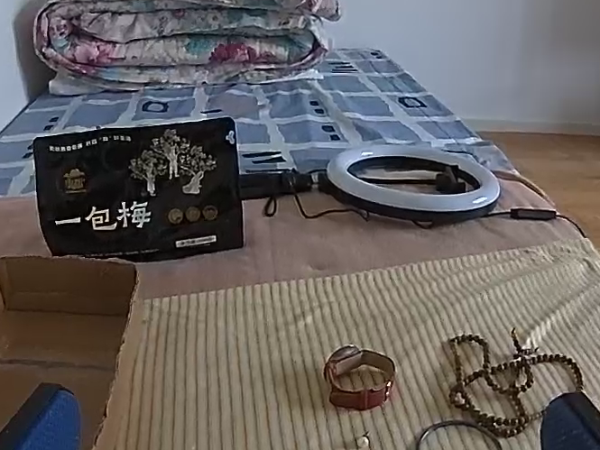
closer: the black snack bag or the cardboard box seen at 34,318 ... the cardboard box
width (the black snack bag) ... 152 millimetres
